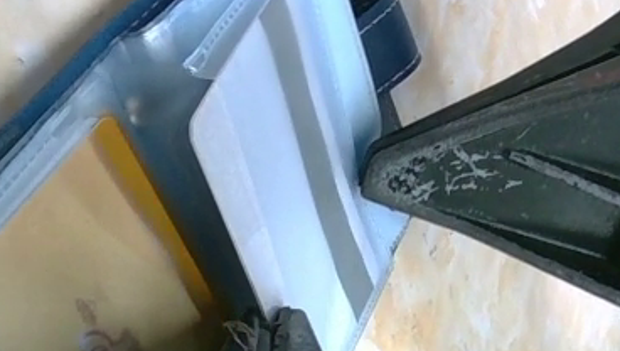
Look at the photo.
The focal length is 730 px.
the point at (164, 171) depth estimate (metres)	0.135
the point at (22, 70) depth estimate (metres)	0.121
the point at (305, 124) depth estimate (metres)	0.160
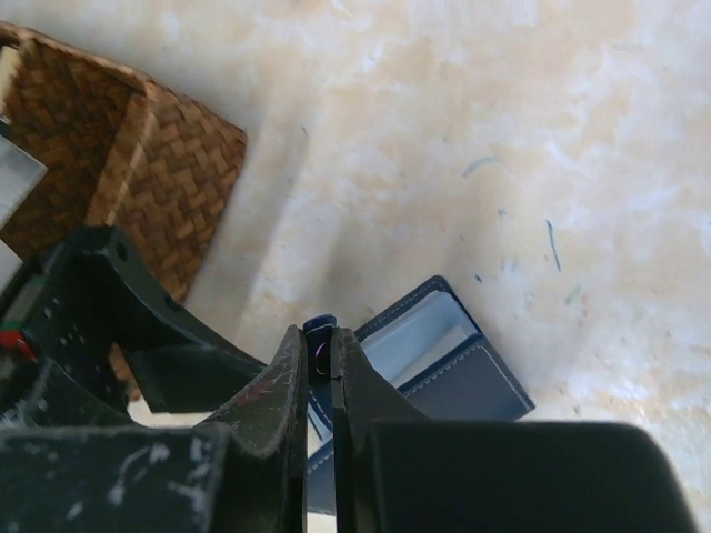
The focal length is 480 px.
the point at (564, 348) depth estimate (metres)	0.232
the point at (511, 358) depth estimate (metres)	0.240
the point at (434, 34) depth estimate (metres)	0.264
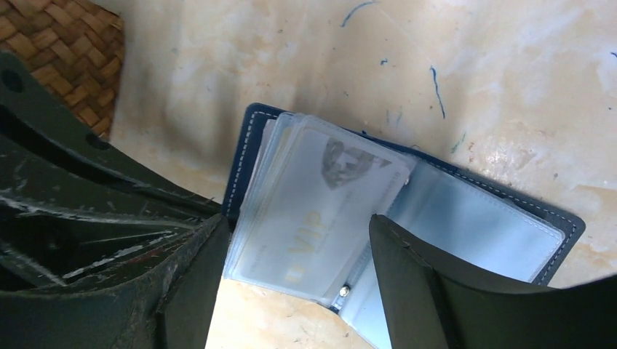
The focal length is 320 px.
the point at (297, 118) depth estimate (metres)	0.130
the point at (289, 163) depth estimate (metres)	0.136
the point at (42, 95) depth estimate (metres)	0.116
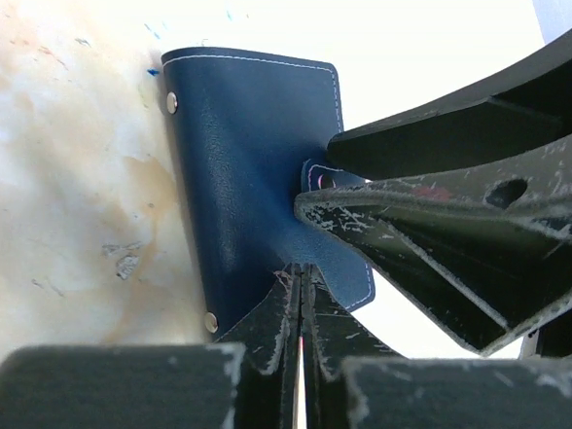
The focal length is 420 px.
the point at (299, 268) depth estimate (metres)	0.138
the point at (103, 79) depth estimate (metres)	0.130
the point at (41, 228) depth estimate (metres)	0.116
